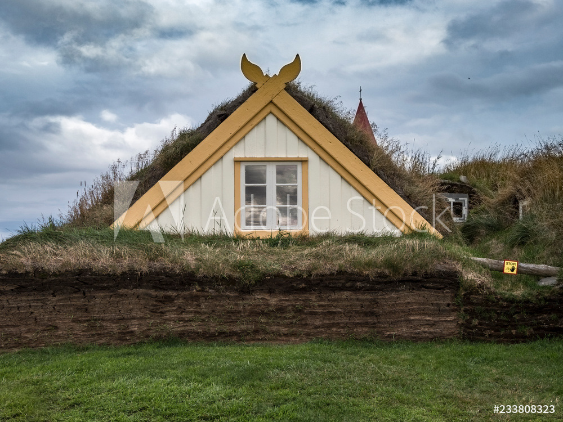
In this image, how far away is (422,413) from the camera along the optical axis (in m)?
4.75

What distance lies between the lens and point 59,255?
752 cm

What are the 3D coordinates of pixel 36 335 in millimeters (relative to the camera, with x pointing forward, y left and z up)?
(7129, 3592, -1819)

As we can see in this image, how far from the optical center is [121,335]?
7105 mm

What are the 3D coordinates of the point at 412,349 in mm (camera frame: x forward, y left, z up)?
(6867, -1855, -1951)

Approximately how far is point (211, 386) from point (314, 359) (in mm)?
1510

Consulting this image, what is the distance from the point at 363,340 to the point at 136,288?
343 cm

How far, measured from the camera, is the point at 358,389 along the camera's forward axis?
17.3 feet

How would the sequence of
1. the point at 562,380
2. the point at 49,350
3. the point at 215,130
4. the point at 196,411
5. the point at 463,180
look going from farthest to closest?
the point at 463,180 > the point at 215,130 > the point at 49,350 > the point at 562,380 > the point at 196,411

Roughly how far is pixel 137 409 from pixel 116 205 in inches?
248

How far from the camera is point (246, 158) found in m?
9.23

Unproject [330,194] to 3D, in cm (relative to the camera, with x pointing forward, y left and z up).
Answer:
(926, -94, 31)

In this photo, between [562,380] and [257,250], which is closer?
[562,380]

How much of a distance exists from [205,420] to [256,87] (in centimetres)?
671

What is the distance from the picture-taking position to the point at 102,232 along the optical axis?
8375 mm

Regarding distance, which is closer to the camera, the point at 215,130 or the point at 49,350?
the point at 49,350

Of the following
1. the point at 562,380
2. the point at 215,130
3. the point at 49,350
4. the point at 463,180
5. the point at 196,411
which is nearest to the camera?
the point at 196,411

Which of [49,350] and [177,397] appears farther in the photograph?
[49,350]

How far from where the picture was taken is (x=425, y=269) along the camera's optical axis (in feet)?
24.0

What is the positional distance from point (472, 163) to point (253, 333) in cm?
1375

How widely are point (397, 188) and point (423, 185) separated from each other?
244 centimetres

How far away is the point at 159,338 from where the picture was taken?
709 centimetres

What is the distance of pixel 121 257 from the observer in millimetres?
7465
